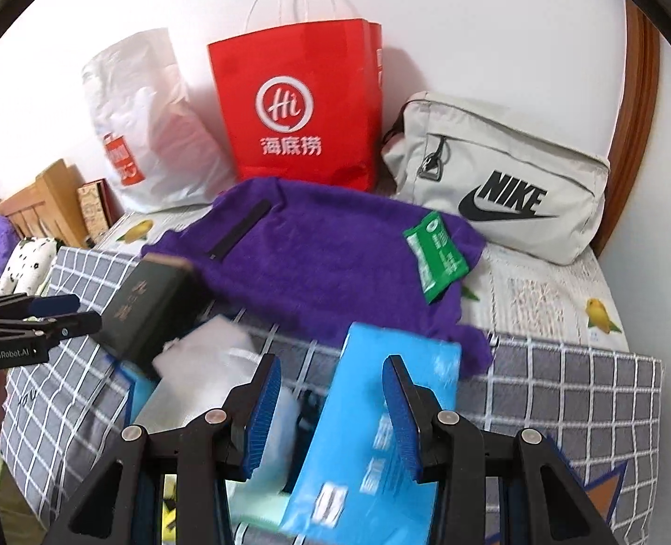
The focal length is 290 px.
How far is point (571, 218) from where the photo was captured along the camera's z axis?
29.3 cm

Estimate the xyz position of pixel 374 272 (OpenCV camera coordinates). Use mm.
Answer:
(44, 0, 323)

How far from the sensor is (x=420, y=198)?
36.9 cm

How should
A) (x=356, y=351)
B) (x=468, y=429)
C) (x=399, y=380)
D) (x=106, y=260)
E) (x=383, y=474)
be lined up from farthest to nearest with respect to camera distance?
(x=106, y=260), (x=356, y=351), (x=383, y=474), (x=399, y=380), (x=468, y=429)

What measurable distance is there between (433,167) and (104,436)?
499mm

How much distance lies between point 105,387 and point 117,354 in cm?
8.0

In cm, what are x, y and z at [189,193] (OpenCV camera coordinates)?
(-24.3, -13.5, 42.7)

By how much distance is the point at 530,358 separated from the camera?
22.6cm

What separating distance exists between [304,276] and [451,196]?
213 millimetres

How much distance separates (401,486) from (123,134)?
530mm

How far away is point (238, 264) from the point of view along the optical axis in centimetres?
34.3

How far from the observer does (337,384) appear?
0.603ft

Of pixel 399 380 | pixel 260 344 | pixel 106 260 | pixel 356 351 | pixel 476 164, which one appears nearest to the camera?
pixel 399 380

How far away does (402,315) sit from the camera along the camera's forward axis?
281mm

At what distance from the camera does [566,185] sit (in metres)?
0.284

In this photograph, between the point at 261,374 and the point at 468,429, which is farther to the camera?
the point at 261,374

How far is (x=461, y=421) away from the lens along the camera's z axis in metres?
0.071

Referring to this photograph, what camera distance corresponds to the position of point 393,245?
0.358m

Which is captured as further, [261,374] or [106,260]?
[106,260]

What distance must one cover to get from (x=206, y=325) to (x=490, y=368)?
10.51 inches

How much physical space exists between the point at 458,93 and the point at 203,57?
0.468m

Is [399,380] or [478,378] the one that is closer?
[399,380]

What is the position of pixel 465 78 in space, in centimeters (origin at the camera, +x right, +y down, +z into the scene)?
(21.4, -32.4, 36.1)
